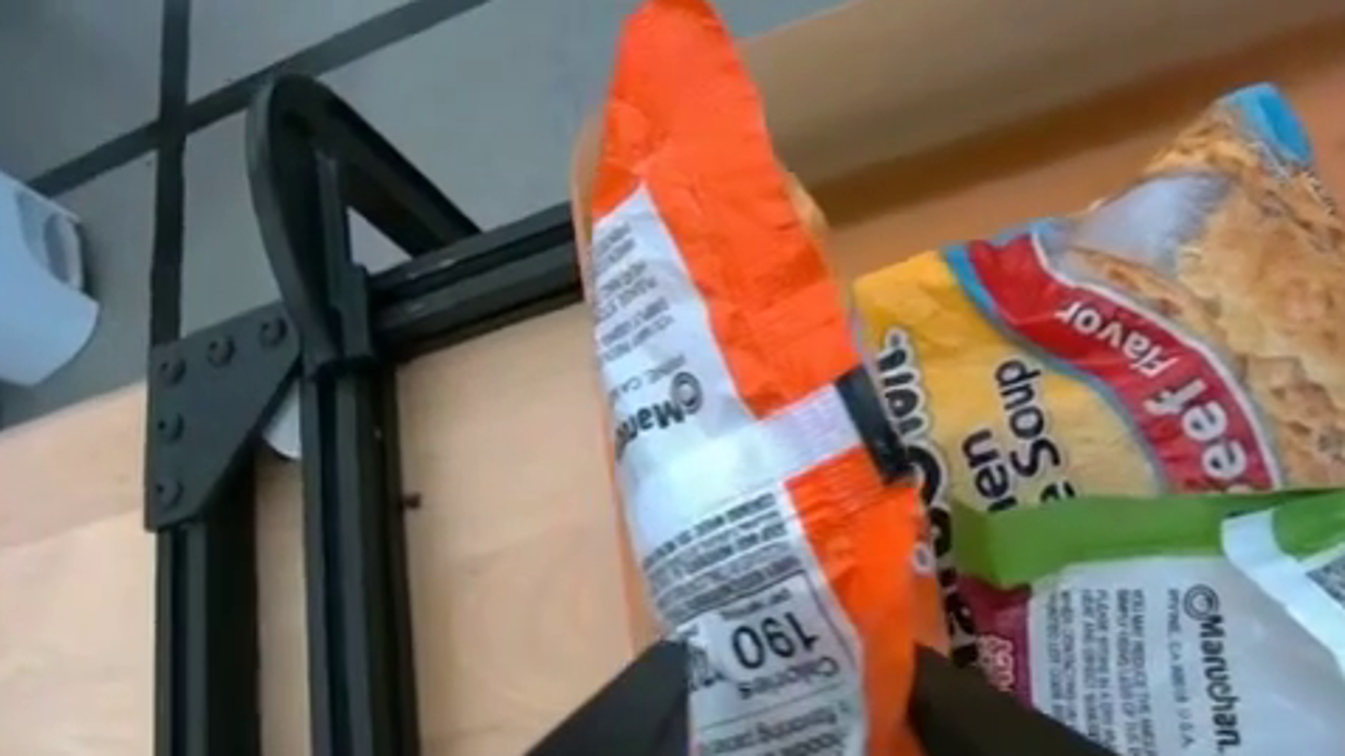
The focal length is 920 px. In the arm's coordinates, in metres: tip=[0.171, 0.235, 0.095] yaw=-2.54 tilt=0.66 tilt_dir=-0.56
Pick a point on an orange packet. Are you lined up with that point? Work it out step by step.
Orange packet: pixel (726, 441)
Where the gripper would land if it went straight down: (774, 667)
Gap right in the picture ≈ -0.002 m
Gap up in the picture ≈ 0.023 m
Picture right, in the arm's axes = (cos(yaw), sin(yaw)) = (cos(-2.54), sin(-2.54)) = (-0.824, -0.566)
Picture up, in the arm's axes = (-sin(yaw), cos(yaw)) = (0.566, -0.824)
Move = gap right · picture right + gap up · picture up = -0.002 · (-0.824, -0.566) + 0.023 · (0.566, -0.824) = (0.015, -0.018) m
New position = tip + move = (0.171, 0.235) + (0.015, -0.018) = (0.186, 0.217) m
Distance to move = √(0.015² + (-0.018)²) = 0.023 m
Lined up (within 0.02 m)? 0.023 ≥ 0.02, so no
